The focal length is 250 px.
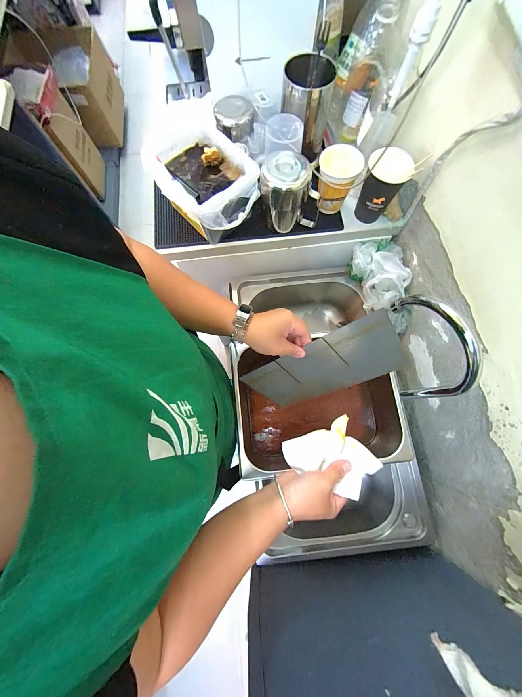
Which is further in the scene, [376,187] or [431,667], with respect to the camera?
[376,187]

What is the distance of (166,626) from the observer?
0.899 feet

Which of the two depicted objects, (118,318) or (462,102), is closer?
(118,318)

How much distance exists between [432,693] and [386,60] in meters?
1.092

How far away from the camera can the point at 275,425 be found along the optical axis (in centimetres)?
57.8

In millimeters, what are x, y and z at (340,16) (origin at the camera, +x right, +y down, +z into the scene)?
(171, -712, 541)

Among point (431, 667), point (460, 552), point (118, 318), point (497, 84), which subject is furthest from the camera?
point (460, 552)

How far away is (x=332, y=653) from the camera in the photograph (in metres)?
0.376

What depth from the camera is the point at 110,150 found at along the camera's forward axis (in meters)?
1.787

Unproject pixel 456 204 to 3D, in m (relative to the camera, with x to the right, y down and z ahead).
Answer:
(0.358, -0.264, 0.461)

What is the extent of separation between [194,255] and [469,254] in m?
0.566

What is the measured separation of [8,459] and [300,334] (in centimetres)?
33.3

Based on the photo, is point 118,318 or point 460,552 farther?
point 460,552

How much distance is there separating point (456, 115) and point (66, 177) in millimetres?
704

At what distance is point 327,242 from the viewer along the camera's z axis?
63.2 centimetres

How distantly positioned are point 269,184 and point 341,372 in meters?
0.382

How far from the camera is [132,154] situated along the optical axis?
5.813 ft

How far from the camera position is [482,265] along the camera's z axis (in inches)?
17.31

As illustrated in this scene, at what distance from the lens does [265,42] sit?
1.935ft

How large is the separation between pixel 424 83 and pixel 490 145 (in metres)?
0.185

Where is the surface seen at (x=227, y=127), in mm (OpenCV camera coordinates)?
(-75, -493, 563)

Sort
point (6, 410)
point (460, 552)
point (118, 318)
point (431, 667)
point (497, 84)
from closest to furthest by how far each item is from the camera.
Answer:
point (6, 410) → point (118, 318) → point (431, 667) → point (497, 84) → point (460, 552)

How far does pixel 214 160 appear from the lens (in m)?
0.533
